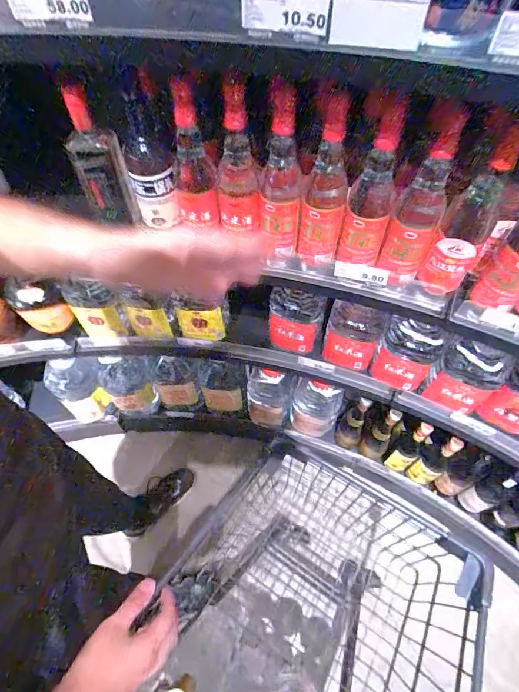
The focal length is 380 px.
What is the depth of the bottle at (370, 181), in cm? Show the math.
Opposite edges: (392, 94), (357, 264)
Actual span ≈ 25.9 cm
Span in the image = √((392 - 357)² + (264 - 94)²) = 174 px
Depth = focal length × actual span / span in the image = 380 × 25.9 / 174 = 56.6 cm
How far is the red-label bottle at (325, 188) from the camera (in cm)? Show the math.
Opposite edges: (343, 91), (313, 265)
Actual span ≈ 27.2 cm
Span in the image = √((343 - 313)² + (265 - 91)²) = 177 px
Depth = focal length × actual span / span in the image = 380 × 27.2 / 177 = 58.4 cm
